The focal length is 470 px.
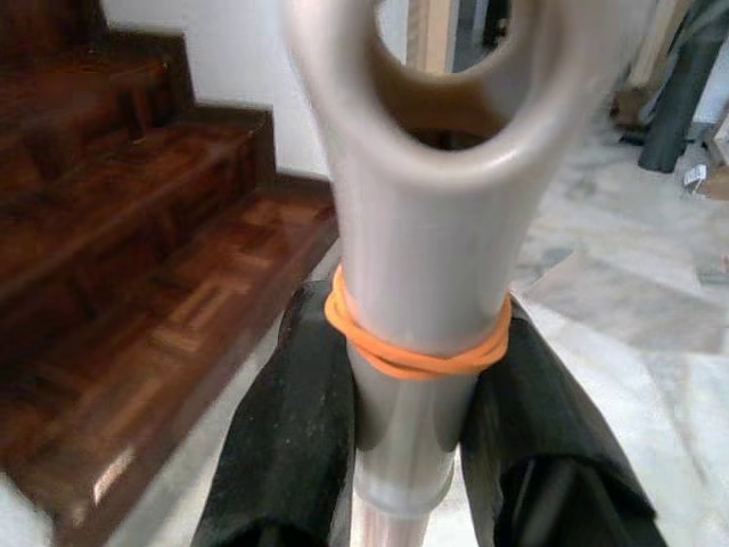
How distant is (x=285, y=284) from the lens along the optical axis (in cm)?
103.2

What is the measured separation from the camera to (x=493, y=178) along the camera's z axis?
0.227ft

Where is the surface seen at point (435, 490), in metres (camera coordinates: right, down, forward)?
(0.014, 0.046, 0.098)

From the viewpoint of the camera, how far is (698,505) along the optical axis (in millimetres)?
809

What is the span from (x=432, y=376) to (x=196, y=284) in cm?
98.7

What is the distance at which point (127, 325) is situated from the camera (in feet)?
2.909

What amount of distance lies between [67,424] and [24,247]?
320mm

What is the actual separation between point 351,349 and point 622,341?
1222 mm

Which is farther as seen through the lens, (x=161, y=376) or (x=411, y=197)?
(x=161, y=376)

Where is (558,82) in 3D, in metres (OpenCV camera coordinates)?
(0.026, -0.026, 0.065)

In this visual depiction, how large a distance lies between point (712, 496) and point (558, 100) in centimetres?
103.9

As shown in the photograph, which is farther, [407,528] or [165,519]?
[165,519]

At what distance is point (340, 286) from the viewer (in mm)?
67

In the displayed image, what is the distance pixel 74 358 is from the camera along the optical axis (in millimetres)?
835

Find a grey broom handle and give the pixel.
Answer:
(416,228)

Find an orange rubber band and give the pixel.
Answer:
[415, 358]

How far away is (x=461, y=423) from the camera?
0.260 ft

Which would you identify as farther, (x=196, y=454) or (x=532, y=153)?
(x=196, y=454)

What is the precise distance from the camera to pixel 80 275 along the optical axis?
849 millimetres
